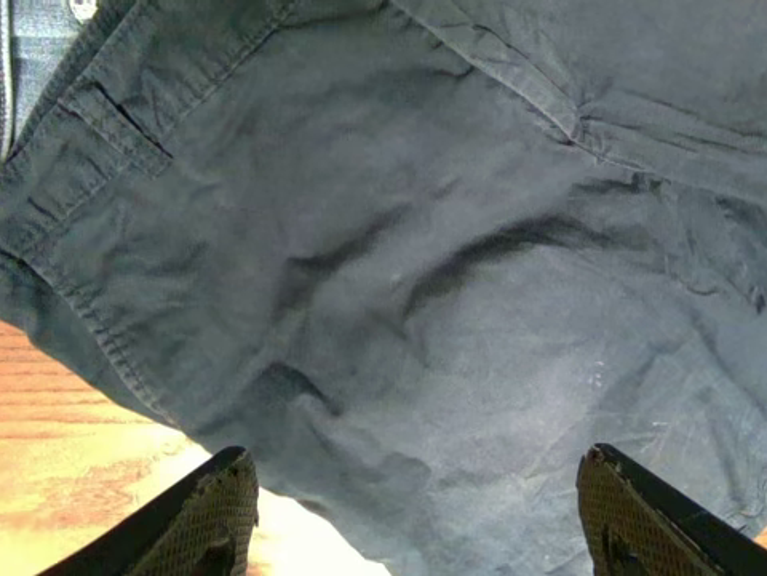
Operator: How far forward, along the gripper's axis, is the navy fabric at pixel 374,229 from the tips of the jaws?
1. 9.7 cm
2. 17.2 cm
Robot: 2
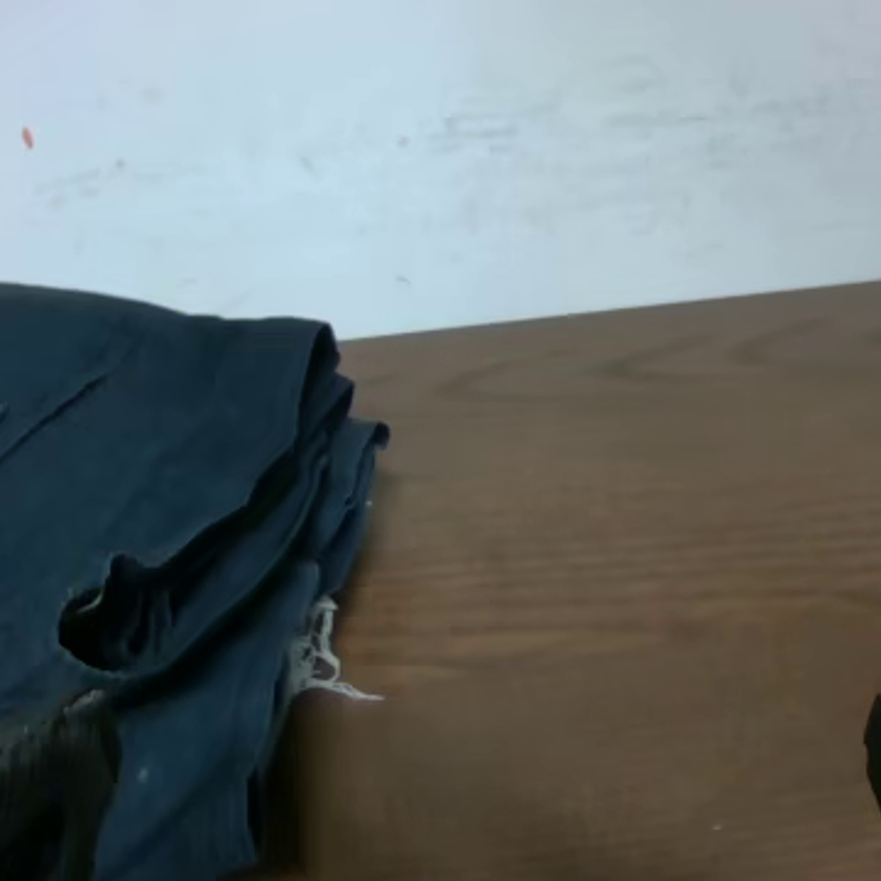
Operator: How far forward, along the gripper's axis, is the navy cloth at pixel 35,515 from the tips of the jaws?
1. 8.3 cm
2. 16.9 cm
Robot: 2
